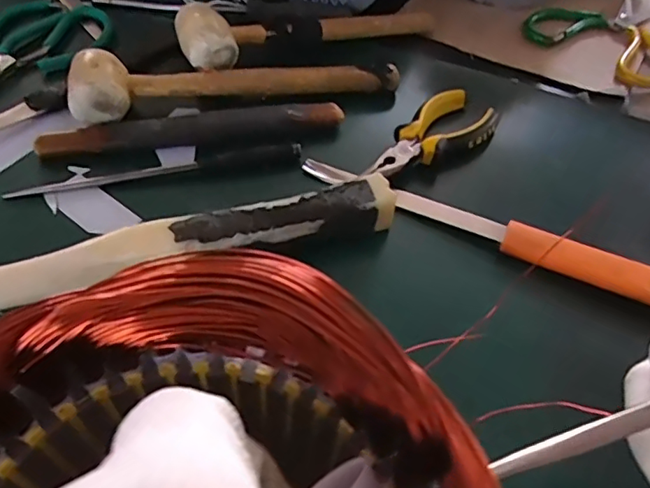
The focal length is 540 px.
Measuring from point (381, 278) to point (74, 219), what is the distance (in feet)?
0.703

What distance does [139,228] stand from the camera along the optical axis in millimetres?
323

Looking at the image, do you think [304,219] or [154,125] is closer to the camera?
[304,219]

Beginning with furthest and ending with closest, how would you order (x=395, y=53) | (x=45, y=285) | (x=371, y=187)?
1. (x=395, y=53)
2. (x=371, y=187)
3. (x=45, y=285)

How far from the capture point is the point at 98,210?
373mm

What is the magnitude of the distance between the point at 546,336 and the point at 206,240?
21.7cm

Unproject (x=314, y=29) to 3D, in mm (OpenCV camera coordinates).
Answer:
(-10, -204, 513)

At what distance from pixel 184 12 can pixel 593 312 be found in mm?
417

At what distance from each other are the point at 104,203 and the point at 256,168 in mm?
110

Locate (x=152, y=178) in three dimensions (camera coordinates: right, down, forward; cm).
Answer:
(-12.6, -4.8, 39.2)

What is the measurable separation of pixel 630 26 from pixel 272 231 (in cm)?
49.2

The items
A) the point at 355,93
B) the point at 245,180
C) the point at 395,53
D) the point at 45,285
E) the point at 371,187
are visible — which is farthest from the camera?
the point at 395,53

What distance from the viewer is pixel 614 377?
0.318 meters

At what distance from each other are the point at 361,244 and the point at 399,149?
8.1cm

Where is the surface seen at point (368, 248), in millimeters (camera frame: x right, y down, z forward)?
(30, 3, 373)

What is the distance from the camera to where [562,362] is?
33.1cm

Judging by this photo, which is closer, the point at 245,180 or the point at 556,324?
the point at 556,324

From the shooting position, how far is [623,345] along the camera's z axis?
32.1 centimetres

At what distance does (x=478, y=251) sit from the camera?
0.365m

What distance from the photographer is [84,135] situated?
40.5 cm

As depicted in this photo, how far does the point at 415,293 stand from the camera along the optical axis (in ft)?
1.218

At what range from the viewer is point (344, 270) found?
0.377 m

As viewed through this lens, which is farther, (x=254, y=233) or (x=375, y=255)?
(x=375, y=255)
